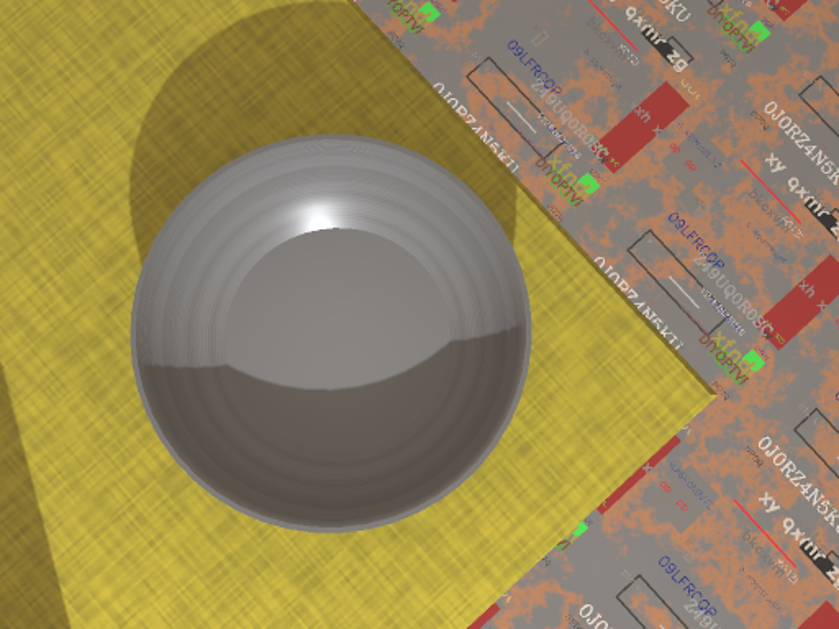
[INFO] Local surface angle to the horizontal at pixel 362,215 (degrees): 35 deg
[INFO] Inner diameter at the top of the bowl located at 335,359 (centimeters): 9.9 centimetres
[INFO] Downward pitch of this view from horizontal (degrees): 83 deg
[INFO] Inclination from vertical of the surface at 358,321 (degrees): 90 deg
